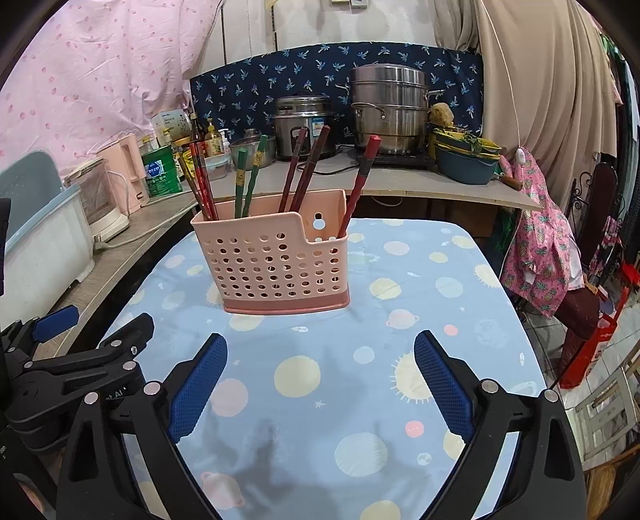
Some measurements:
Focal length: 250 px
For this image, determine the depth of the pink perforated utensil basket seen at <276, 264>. Around 29.0 cm
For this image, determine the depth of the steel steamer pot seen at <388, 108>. Around 63.6 cm
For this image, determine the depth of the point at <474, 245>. Around 43.6 cm
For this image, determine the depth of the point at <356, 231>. Around 49.9 cm
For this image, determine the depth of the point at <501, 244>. Around 76.3 cm
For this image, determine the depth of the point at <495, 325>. Around 27.6 cm
